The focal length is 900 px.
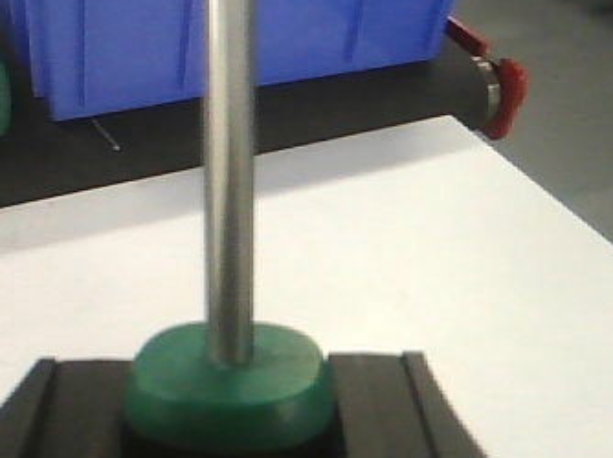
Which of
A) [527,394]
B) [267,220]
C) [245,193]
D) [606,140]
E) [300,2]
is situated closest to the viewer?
[245,193]

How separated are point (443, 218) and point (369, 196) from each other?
2.74 inches

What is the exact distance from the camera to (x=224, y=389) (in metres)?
0.107

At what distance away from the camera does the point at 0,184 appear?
2.508 feet

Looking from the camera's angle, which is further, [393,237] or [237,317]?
[393,237]

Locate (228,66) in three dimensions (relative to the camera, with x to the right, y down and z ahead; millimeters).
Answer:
(-9, -19, 102)

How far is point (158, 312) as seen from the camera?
2.285 ft

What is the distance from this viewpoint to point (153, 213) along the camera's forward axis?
0.787 metres

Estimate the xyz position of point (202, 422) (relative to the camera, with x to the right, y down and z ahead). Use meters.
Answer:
(-0.012, 0.022, 0.101)

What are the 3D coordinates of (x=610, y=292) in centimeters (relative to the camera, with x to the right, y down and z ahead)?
(25.5, 5.3, 79.4)

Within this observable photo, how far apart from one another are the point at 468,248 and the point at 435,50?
0.895ft

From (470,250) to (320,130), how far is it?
0.201m

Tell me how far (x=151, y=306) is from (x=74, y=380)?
1.979 ft

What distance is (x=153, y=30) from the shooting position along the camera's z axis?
0.789 m

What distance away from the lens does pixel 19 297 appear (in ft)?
2.251

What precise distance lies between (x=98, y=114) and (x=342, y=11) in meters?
0.260

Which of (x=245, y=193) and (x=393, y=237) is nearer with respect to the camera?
(x=245, y=193)

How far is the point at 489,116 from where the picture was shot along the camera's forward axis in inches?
40.72

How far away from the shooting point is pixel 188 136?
84.7cm

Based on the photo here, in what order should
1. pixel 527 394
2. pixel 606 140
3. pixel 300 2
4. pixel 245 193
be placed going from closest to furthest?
pixel 245 193
pixel 527 394
pixel 300 2
pixel 606 140

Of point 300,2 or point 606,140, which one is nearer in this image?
point 300,2

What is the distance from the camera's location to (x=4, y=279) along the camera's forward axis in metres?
0.698

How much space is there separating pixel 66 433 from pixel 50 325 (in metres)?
0.602
